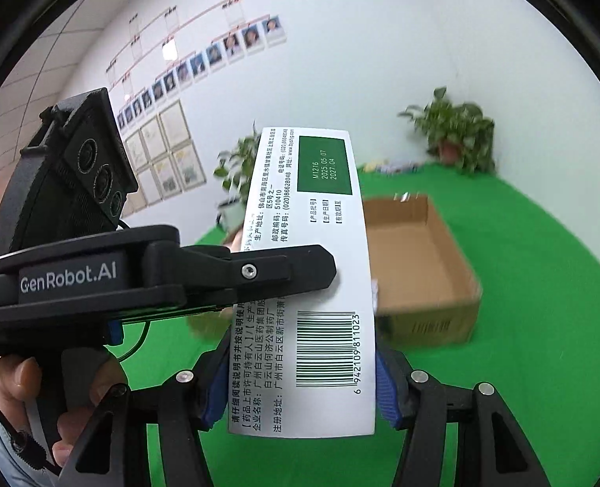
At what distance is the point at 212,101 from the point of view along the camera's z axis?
4.043ft

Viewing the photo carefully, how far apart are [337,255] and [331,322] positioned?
0.031 metres

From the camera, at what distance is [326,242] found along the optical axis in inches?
4.51

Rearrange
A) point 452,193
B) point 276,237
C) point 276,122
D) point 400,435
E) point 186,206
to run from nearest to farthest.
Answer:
1. point 276,237
2. point 400,435
3. point 452,193
4. point 276,122
5. point 186,206

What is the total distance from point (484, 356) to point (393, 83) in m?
1.236

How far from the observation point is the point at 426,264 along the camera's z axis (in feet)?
1.209

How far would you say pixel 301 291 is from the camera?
9.6 centimetres

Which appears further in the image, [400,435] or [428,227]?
[428,227]

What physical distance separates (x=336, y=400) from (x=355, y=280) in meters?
0.054

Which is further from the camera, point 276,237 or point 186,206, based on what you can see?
point 186,206

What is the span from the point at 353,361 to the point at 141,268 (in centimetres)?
8.5

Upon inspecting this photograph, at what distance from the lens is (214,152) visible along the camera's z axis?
140.1 centimetres

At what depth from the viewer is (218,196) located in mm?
1546

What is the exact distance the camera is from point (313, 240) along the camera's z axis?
0.114 metres

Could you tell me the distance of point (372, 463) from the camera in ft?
0.463

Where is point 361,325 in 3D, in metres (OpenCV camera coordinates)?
(0.026, 0.035, 0.097)

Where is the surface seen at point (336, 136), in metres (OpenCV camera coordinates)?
(0.025, -0.073, 0.151)

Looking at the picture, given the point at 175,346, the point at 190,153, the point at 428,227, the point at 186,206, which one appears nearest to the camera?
the point at 175,346

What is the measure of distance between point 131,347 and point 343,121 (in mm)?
1272

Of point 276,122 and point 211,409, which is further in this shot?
point 276,122

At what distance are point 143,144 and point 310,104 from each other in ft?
4.382

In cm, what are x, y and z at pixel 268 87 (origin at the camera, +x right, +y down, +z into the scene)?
(-17.3, -87.2, 112.7)

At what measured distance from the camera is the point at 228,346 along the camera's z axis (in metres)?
0.094
